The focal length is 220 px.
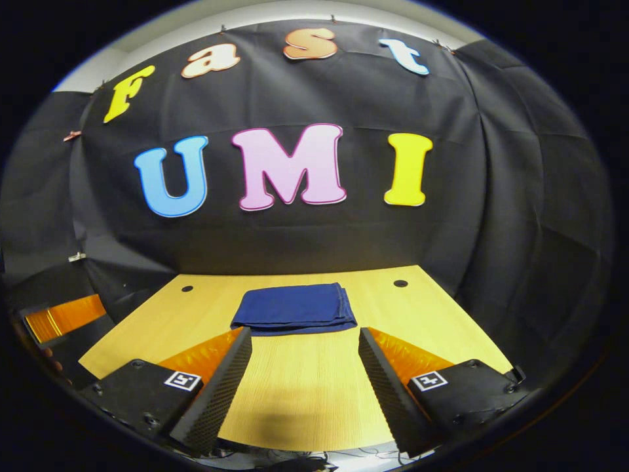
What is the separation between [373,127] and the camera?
24.94 inches

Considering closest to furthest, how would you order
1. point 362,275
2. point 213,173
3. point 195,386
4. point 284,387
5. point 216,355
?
point 195,386, point 216,355, point 284,387, point 213,173, point 362,275

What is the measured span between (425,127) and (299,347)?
0.926 m

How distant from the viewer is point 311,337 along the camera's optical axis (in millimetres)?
502

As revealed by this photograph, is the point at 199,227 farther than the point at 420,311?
Yes

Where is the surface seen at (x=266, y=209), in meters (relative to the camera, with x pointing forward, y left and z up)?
(0.706, 0.163, 0.104)

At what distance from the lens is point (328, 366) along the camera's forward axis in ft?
1.304

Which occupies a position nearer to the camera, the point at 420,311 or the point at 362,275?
the point at 420,311

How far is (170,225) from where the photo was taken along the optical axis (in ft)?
2.257

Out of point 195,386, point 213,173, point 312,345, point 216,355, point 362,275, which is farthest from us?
point 362,275

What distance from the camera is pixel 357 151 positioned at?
26.19 inches

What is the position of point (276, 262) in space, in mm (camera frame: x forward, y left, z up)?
(830, 150, -120)

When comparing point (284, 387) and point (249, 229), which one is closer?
point (284, 387)

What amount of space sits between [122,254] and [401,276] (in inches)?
49.52

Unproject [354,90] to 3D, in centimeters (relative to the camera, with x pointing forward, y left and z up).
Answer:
(57.4, -15.3, 57.7)

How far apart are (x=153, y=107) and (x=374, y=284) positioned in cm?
116.4

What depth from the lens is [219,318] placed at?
571 millimetres

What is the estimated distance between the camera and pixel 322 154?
65.5cm

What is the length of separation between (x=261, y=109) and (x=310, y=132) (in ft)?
0.624

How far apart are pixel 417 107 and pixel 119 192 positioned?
1.256 meters

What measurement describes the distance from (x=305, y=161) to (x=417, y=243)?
1.886 feet

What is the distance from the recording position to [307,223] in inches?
29.51

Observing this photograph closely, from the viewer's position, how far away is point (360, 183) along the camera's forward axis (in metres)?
0.709
